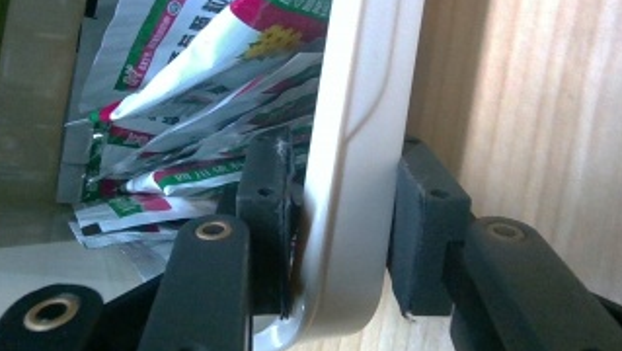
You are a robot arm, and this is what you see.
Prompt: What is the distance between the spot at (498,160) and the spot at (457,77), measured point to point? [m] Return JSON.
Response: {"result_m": 0.030}

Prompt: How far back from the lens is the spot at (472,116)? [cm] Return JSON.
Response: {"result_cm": 12.5}

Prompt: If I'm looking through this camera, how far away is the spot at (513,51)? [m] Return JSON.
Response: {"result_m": 0.116}

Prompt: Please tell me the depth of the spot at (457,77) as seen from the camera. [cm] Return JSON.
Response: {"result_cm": 13.0}

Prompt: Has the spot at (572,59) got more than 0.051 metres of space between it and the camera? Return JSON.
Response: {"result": true}

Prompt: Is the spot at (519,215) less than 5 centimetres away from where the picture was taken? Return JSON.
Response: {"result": false}

